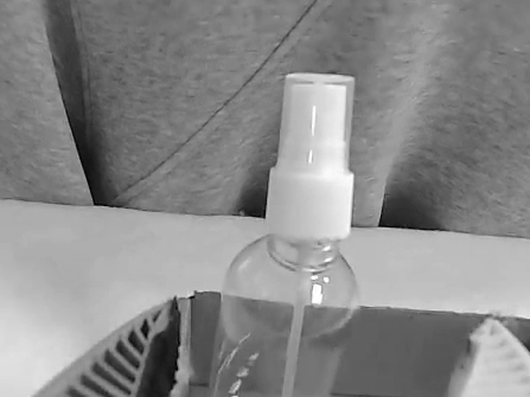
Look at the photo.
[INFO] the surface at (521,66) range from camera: 12.8 inches
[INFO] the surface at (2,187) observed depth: 13.4 inches
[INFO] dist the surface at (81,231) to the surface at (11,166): 3.3 inches
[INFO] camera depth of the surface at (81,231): 11.8 inches
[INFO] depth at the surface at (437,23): 11.8 inches
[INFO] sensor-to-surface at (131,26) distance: 12.1 inches
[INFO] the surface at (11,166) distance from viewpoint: 13.4 inches
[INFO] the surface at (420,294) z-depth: 12.1 inches
